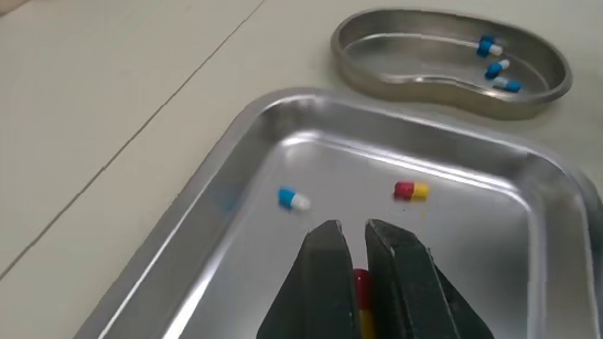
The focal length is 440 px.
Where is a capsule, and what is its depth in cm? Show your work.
Location: (405, 190)
Endpoints: (395, 191), (429, 191)
Apparent span = 429 - 395 = 34 px
Real span: about 2.0 cm
Depth = focal length * real span / apparent span = 440 * 2.0 / 34 = 25.9 cm
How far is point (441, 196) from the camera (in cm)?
25.7
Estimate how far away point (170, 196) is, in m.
0.247
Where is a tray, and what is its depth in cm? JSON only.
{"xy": [395, 54], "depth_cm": 35.8}
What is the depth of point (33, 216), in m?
0.233
